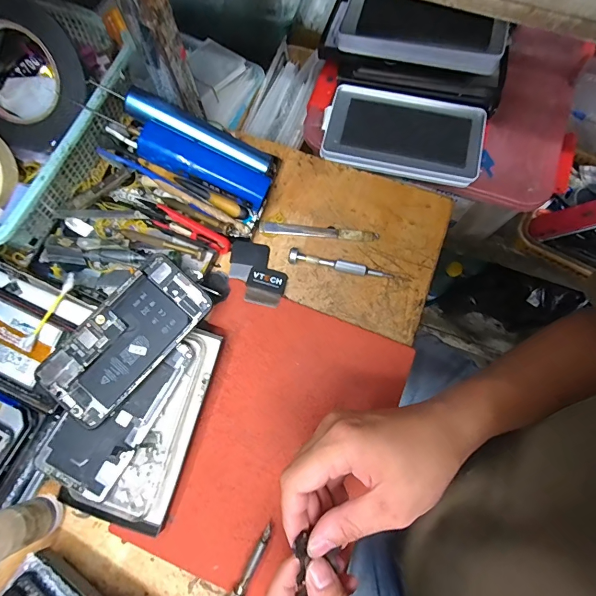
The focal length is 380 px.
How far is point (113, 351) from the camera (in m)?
0.34
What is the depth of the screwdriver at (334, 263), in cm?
39.4
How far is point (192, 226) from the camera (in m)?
0.39
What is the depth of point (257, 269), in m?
0.40
